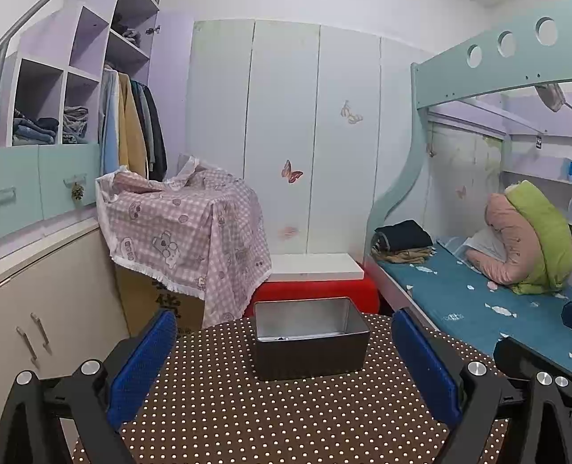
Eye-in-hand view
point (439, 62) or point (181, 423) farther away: point (439, 62)
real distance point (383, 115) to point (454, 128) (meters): 0.560
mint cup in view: no
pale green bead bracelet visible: no
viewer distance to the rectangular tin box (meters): 0.304
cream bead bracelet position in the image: not in view
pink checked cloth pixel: (187, 222)
